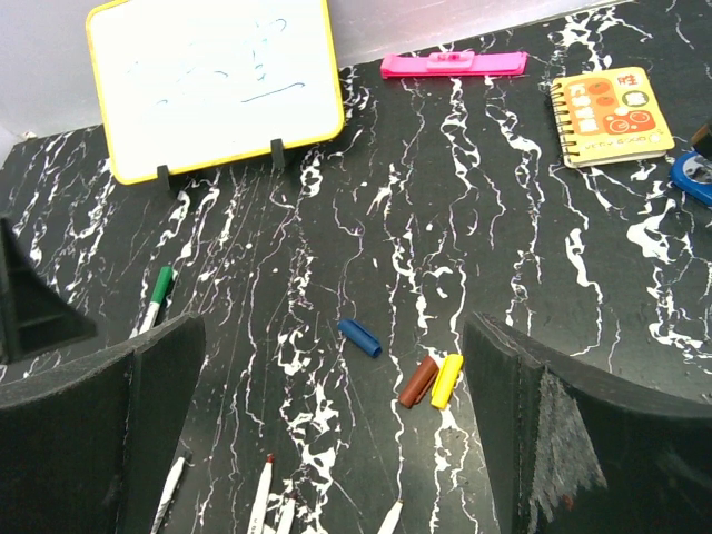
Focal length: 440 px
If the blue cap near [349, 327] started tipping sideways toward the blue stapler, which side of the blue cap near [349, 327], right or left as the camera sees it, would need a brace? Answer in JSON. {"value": "right"}
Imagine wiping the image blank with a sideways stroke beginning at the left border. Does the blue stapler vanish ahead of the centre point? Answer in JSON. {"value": "no"}
